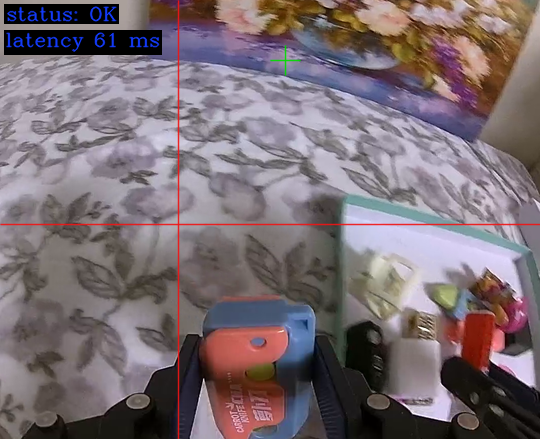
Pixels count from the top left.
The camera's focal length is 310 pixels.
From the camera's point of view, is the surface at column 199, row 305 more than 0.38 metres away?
No.

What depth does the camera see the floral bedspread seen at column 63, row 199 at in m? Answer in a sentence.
It's 0.265 metres away.

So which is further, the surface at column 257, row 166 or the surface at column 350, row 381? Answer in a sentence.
It's the surface at column 257, row 166.

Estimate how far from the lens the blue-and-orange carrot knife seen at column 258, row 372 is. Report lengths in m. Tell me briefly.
0.094 metres, roughly.

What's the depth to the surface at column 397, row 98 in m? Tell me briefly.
Maybe 0.458 metres.

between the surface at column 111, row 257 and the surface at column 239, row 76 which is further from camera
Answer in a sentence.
That's the surface at column 239, row 76.

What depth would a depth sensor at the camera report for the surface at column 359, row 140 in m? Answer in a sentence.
That's 0.392 metres.

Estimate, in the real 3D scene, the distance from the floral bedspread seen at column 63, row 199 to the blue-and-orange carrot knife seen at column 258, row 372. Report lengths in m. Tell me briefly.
0.277 metres or so.

